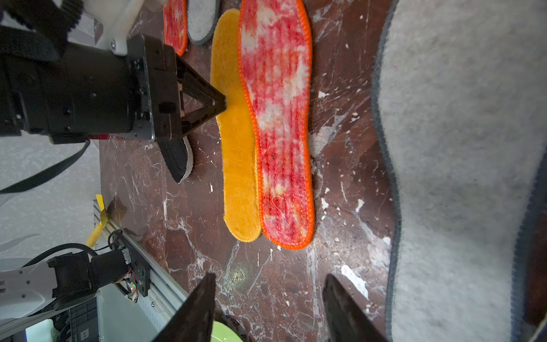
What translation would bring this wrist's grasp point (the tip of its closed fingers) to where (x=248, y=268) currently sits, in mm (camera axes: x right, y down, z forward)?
(-22, 55, 133)

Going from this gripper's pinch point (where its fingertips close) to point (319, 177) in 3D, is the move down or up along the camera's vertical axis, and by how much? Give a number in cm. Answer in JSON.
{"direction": "up", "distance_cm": 4.6}

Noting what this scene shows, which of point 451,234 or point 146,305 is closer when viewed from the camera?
point 451,234

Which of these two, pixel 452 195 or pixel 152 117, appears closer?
pixel 452 195

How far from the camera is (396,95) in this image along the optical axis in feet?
0.42

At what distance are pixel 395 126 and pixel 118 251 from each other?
1.824 ft

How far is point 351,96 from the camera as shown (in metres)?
0.15

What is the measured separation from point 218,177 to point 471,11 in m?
0.24

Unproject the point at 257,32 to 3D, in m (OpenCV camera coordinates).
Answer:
(-0.009, -0.121, 0.178)

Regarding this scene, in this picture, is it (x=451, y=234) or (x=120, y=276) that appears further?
(x=120, y=276)

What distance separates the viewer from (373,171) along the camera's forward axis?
0.472 feet

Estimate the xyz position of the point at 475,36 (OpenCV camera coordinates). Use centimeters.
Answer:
(11.3, -6.8, 10.4)

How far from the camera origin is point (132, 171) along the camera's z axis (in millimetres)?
419

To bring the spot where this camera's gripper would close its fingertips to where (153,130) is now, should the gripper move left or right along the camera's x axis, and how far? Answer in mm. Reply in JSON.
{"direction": "left", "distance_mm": 82}

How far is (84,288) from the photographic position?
0.37 meters

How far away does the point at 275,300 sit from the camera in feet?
0.68

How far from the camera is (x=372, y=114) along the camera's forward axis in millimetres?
141

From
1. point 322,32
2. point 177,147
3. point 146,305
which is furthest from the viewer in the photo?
point 146,305

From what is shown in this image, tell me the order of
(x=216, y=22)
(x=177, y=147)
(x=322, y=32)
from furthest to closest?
(x=177, y=147) > (x=216, y=22) > (x=322, y=32)

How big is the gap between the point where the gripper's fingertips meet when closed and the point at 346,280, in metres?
0.10

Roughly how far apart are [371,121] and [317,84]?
54 mm

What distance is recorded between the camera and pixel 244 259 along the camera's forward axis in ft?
0.76

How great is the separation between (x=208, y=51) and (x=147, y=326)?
527 millimetres

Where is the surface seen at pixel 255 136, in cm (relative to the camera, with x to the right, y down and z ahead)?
(-1.1, -3.3, 19.2)

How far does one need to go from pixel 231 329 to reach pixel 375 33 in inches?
12.62

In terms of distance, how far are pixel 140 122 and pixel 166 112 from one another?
2.2 centimetres

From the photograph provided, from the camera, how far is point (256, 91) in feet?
0.61
